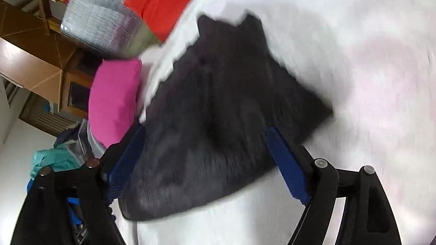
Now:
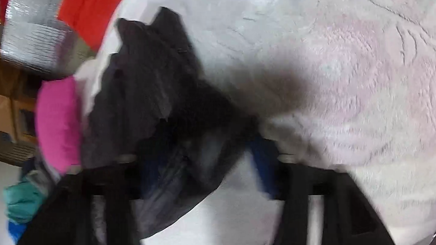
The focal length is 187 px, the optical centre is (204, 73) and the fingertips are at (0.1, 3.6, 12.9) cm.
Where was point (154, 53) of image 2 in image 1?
[242, 50]
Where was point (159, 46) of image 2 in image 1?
[245, 44]
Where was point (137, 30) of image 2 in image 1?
[221, 28]
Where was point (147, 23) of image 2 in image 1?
[233, 23]
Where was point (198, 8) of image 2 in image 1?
[280, 17]
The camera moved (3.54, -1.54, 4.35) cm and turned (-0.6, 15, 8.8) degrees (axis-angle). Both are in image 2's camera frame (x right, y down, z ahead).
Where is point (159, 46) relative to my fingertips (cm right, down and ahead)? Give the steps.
Same point in image 1: (245, 44)
Lens distortion: too large to triangulate
Depth ≈ 19.5 cm
Right of the camera ≈ -4.9 cm
Down from the camera ≈ -3.0 cm
From the fingertips = (right, down, depth) − fingertips = (-4.9, -3.0, 19.5) − (0.1, 3.6, 12.9) = (-5.0, -6.6, 6.6) cm
Is that point where the fingertips would close? no
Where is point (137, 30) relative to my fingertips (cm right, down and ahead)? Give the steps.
Same point in image 1: (221, 28)
Lens distortion: too large to triangulate
Depth ≈ 23.1 cm
Right of the camera ≈ -8.9 cm
Down from the camera ≈ -5.7 cm
From the fingertips = (right, down, depth) − fingertips = (-8.9, -5.7, 23.1) − (0.1, 3.6, 12.9) = (-9.0, -9.3, 10.2) cm
Is that point where the fingertips would close? no
